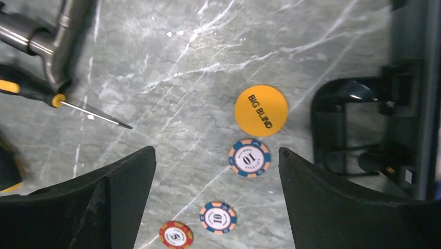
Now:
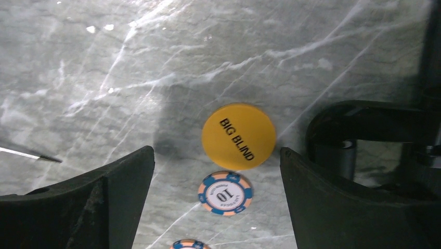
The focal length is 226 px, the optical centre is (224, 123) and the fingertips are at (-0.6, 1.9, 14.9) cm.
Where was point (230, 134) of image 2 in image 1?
[255, 106]
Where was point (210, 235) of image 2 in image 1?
[235, 197]
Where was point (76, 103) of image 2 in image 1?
[151, 83]
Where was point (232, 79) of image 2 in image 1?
[257, 67]
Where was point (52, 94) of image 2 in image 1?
[137, 77]
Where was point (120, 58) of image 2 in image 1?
[185, 52]
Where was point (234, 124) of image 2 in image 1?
[258, 99]
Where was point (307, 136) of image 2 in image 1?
[311, 109]
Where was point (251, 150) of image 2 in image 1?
[270, 119]
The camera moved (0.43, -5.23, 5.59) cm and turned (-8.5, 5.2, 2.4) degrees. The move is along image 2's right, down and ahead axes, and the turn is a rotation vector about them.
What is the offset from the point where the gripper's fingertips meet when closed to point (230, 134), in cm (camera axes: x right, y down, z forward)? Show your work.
Same point in image 1: (255, 106)
Lens distortion: small
Without the rotation = (255, 106) rotated by (8.5, -5.2, -2.4) degrees = (233, 71)
Parallax in y = 71 - 134 = -63 px
Pixels from centre = 71 - 123 = -52 px
Depth = (focal length * move down - pixels from centre * move ahead) / parallax = (226 * (-5.23) - (-52) * 5.59) / (-63) = (-1181.98 - (-290.68)) / (-63) = -891.3 / (-63) = 14.1 cm
Right of the camera = (x - centre x) * depth / focal length = (230 - 224) * 14.1 / 226 = 0.4 cm
Down from the camera = (y - centre y) * depth / focal length = (134 - 123) * 14.1 / 226 = 0.7 cm
Offset = (right, down, depth) - fingertips = (0.4, 0.7, 14.1) - (-0.6, 1.9, 14.9) = (1.0, -1.2, -0.8) cm
Between the fingers? maybe
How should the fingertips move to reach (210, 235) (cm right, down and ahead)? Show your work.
Same point in image 1: (235, 197)
Lens distortion: small
Without the rotation = (235, 197) rotated by (8.5, -5.2, -2.4) degrees = (217, 161)
Parallax in y = 161 - 235 = -74 px
Pixels from centre = 161 - 123 = 38 px
Depth = (focal length * move down - pixels from centre * move ahead) / parallax = (226 * (-5.23) - 38 * 5.59) / (-74) = (-1181.98 - 212.42) / (-74) = -1394.4 / (-74) = 18.8 cm
Right of the camera = (x - centre x) * depth / focal length = (210 - 224) * 18.8 / 226 = -1.2 cm
Down from the camera = (y - centre y) * depth / focal length = (235 - 123) * 18.8 / 226 = 9.3 cm
Offset = (right, down, depth) - fingertips = (-1.2, 9.3, 18.8) - (-0.6, 1.9, 14.9) = (-0.6, 7.4, 3.9) cm
Between the fingers? no
